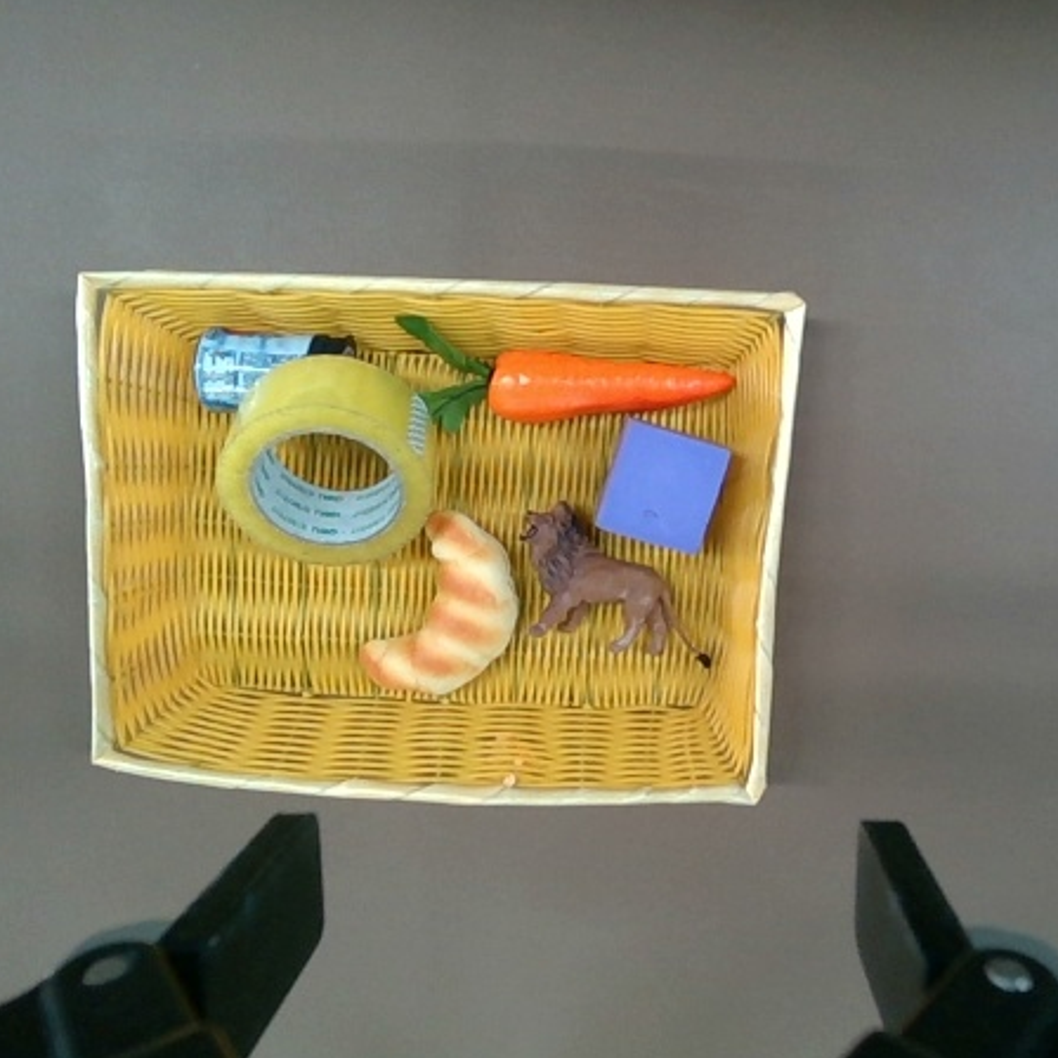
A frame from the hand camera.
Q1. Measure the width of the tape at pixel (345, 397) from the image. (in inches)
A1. 4.2 in

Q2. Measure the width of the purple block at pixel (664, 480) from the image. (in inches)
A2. 2.4 in

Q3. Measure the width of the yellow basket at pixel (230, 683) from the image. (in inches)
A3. 14.8 in

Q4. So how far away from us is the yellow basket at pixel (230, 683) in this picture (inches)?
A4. 22.3 in

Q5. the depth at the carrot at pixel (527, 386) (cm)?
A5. 52.1 cm

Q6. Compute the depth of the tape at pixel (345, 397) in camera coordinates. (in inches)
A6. 18.5 in

